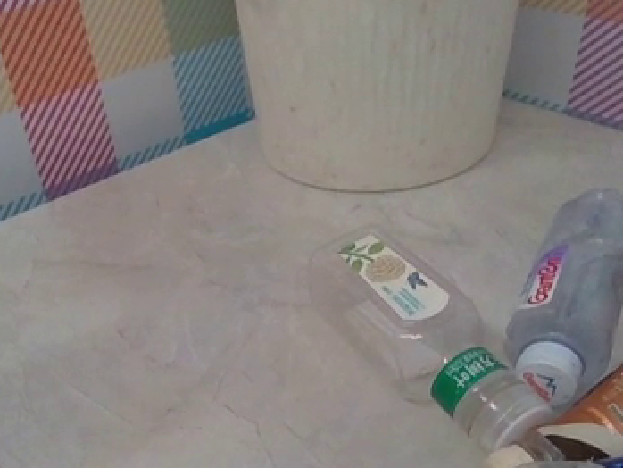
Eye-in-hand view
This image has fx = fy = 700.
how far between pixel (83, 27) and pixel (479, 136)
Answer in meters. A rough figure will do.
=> Around 0.39 m, point to point.
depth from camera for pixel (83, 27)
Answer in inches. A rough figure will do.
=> That's 27 in.
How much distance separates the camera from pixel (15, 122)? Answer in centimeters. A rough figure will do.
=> Roughly 67 cm from the viewpoint.
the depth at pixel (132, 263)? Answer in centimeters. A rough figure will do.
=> Close to 56 cm.
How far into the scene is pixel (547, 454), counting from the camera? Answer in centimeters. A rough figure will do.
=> I'd say 34 cm.
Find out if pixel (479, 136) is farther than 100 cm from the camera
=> no
